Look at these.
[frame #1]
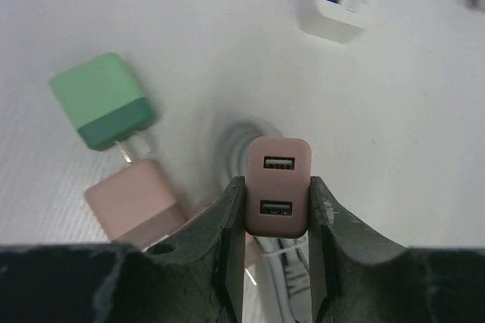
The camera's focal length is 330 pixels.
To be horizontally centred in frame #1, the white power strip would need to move left.
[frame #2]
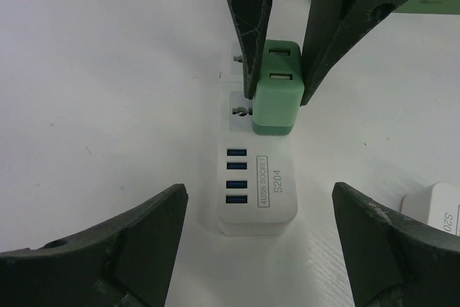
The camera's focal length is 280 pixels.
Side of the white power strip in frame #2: right.
